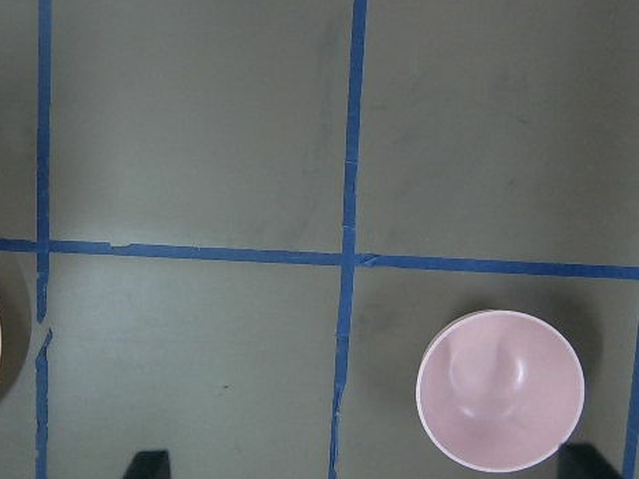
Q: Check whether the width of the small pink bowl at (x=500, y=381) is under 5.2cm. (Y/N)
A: N
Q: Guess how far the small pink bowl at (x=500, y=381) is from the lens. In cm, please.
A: Approx. 50.8cm
